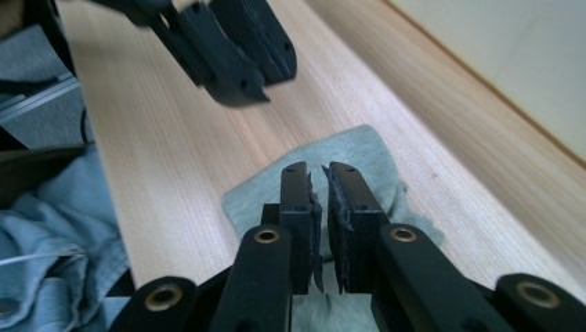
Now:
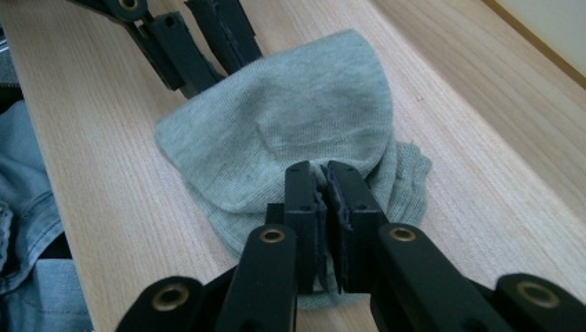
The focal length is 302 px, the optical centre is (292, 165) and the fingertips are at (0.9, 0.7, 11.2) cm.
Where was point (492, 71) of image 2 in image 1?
[497, 150]
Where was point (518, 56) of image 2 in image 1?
[520, 136]
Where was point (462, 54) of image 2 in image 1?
[470, 134]
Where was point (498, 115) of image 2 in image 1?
[504, 190]
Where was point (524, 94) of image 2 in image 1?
[527, 171]
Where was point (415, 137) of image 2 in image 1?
[430, 210]
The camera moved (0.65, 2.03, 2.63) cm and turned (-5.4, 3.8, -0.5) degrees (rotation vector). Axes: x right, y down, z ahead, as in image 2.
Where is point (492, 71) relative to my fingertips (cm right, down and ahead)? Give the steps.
Same point in image 1: (497, 150)
Lens distortion: small
With the camera's turn undone = (497, 150) rotated by (5.4, -3.8, 0.5) degrees = (471, 124)
Shift in y = 124 - 71 = 53 px
Pixels from centre = 124 - 165 = -41 px
Depth = (focal length * move down - pixels from centre * move ahead) / shift = (302 * 2.03 - (-41) * 2.63) / 53 = (613.06 - (-107.83)) / 53 = 720.89 / 53 = 13.6 cm
Right of the camera = (x - centre x) * depth / focal length = (492 - 292) * 13.6 / 302 = 9.0 cm
Down from the camera = (y - centre y) * depth / focal length = (71 - 165) * 13.6 / 302 = -4.2 cm
Offset = (right, down, depth) - fingertips = (9.0, -4.2, 13.6) - (0.9, 0.7, 11.2) = (8.1, -4.9, 2.4) cm
Between the fingers? no
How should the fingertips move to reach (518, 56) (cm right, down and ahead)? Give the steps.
Same point in image 1: (520, 136)
Lens distortion: small
With the camera's turn undone = (520, 136) rotated by (5.4, -3.8, 0.5) degrees = (493, 111)
Shift in y = 111 - 56 = 55 px
Pixels from centre = 111 - 165 = -54 px
Depth = (focal length * move down - pixels from centre * move ahead) / shift = (302 * 2.03 - (-54) * 2.63) / 55 = (613.06 - (-142.02)) / 55 = 755.08 / 55 = 13.7 cm
Right of the camera ≈ 10.4 cm
Down from the camera ≈ -5.0 cm
Offset = (right, down, depth) - fingertips = (10.4, -5.0, 13.7) - (0.9, 0.7, 11.2) = (9.5, -5.7, 2.5) cm
Between the fingers? no
